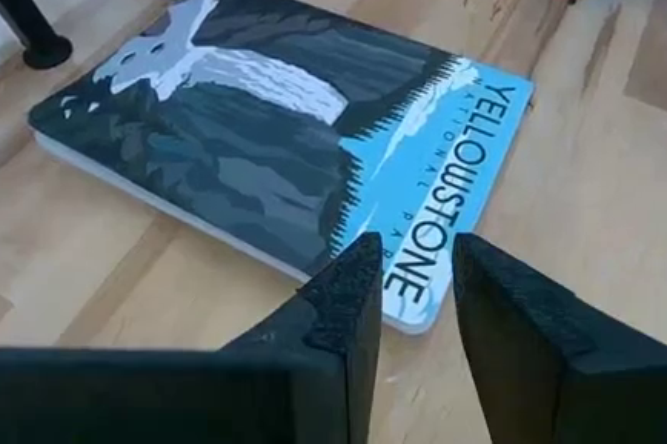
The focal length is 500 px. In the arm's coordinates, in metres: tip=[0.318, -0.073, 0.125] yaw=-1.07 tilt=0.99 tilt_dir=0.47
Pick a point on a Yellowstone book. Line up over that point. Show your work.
Yellowstone book: at (278, 143)
Where the gripper would land: (373, 390)
Offset right in the image ≈ -0.046 m
Offset up in the image ≈ 0.105 m
Image right, in the arm's axes = (cos(yaw), sin(yaw)) = (cos(-1.07), sin(-1.07)) = (0.480, -0.877)
Image up, in the arm's axes = (-sin(yaw), cos(yaw)) = (0.877, 0.480)
Move = offset right · image right + offset up · image up = -0.046 · (0.480, -0.877) + 0.105 · (0.877, 0.480) = (0.070, 0.091) m
Goal = tip + move = (0.318, -0.073) + (0.070, 0.091) = (0.388, 0.018) m
Distance to move = √(0.070² + 0.091²) = 0.115 m
Lined up to begin with (within 0.02 m)? 0.115 ≥ 0.02, so no
